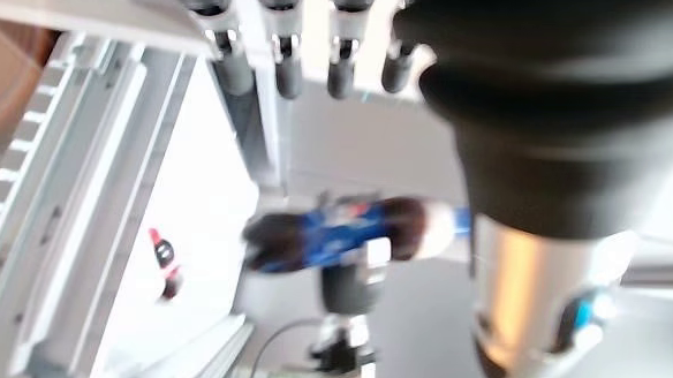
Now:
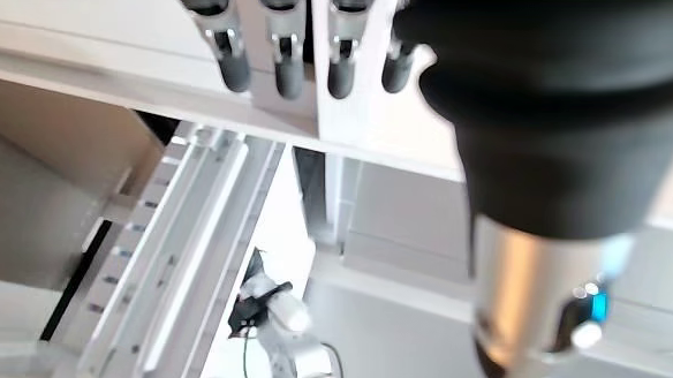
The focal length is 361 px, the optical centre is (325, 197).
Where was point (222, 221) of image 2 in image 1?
[118, 161]
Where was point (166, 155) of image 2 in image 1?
[41, 82]
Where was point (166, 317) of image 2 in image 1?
[52, 279]
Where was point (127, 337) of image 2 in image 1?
[4, 306]
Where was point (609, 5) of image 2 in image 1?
on the gripper
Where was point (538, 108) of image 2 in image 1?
on the gripper
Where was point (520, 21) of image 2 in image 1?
on the gripper
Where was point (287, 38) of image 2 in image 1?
on the gripper
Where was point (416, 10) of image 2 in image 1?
on the gripper
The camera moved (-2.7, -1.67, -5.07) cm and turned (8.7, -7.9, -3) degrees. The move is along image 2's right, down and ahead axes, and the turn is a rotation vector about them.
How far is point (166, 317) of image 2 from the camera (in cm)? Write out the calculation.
Same point in image 1: (52, 279)
Lens distortion: small
Corrected for the turn = (52, 279) rotated by (-8.7, 7.9, 3) degrees = (109, 316)
Disparity in x = 109 − 166 = -57 px
Pixels from centre = 109 − 325 = -216 px
Depth = (focal length × move right − pixels from centre × move ahead) ÷ disparity = (361 × (-2.7) − (-216) × (-5.07)) ÷ (-57) = (-974.7 − 1095.12) ÷ (-57) = -2069.82 ÷ (-57) = 36.3 cm
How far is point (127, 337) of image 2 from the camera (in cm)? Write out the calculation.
Same point in image 1: (4, 306)
Lens distortion: small
Corrected for the turn = (4, 306) rotated by (-8.7, 7.9, 3) degrees = (64, 339)
Disparity in x = 64 − 127 = -63 px
Pixels from centre = 64 − 325 = -261 px
Depth = (focal length × move right − pixels from centre × move ahead) ÷ disparity = (361 × (-2.7) − (-261) × (-5.07)) ÷ (-63) = (-974.7 − 1323.27) ÷ (-63) = -2297.97 ÷ (-63) = 36.5 cm
